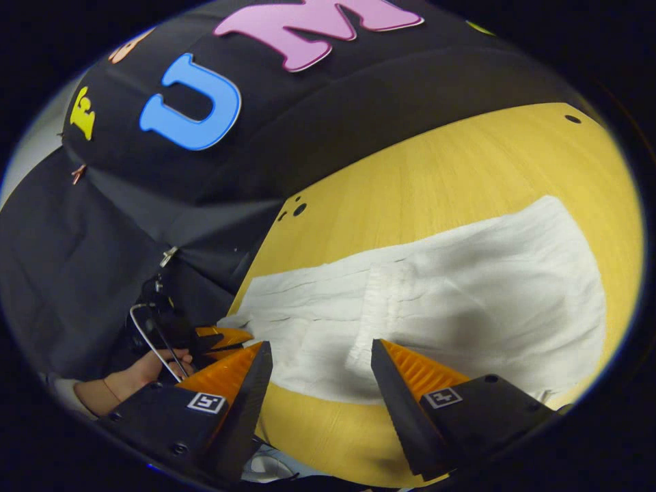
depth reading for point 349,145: 54.7 cm
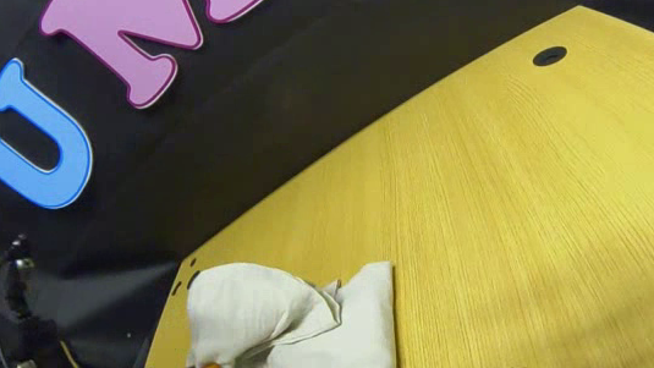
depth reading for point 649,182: 24.1 cm
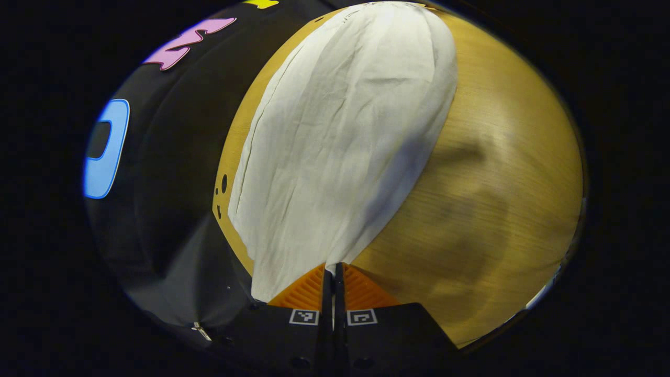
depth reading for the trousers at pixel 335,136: 17.4 cm
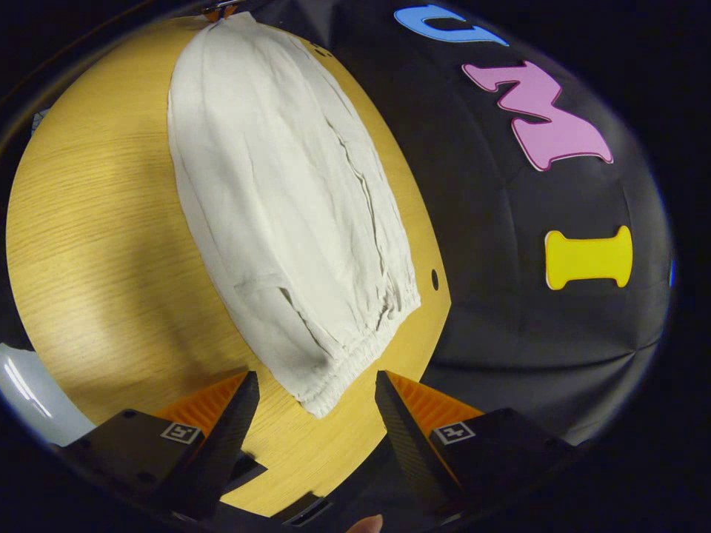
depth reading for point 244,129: 16.6 cm
